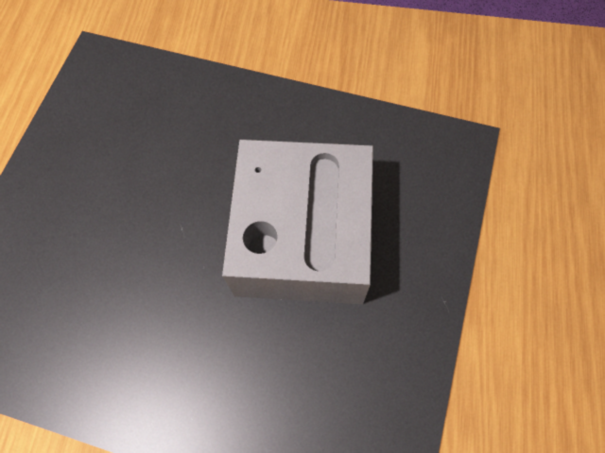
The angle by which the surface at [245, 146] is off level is 0°.
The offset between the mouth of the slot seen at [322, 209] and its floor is 0.9 centimeters.
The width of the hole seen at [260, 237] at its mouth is 2.4 centimeters.
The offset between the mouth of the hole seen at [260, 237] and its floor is 2.8 centimeters.
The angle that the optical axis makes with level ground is 68°.
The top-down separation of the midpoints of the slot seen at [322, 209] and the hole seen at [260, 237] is 4.8 centimeters.
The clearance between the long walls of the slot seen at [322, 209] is 2.1 centimeters.
